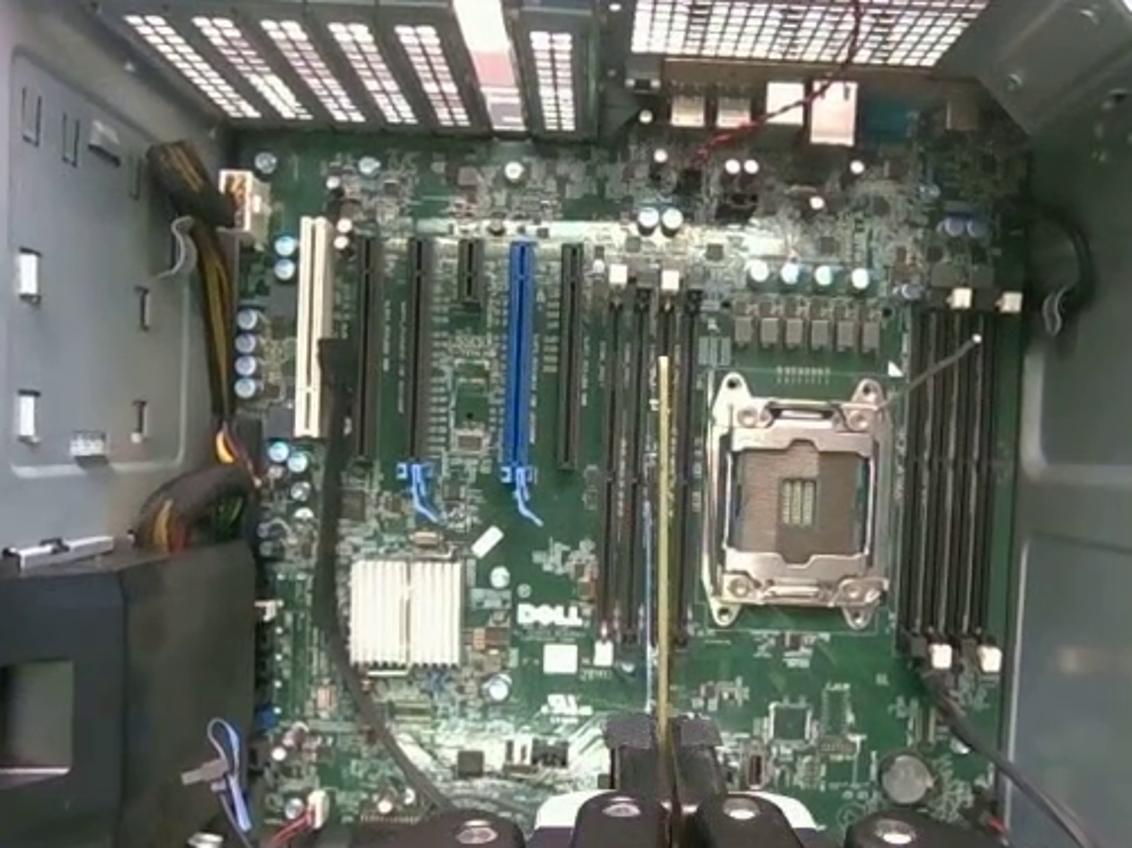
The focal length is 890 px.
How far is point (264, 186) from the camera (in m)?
0.354
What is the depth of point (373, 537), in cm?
36.5
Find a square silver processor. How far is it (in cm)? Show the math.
Pixel: (797, 504)
Opposite edges: (794, 606), (799, 401)
Span in the image = sqrt((799 - 794)^2 + (606 - 401)^2) = 205 px
Real span: about 8.4 cm
Distance from the camera = focal length * real span / span in the image = 890 * 8.4 / 205 = 36.5 cm
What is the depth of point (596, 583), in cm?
36.8
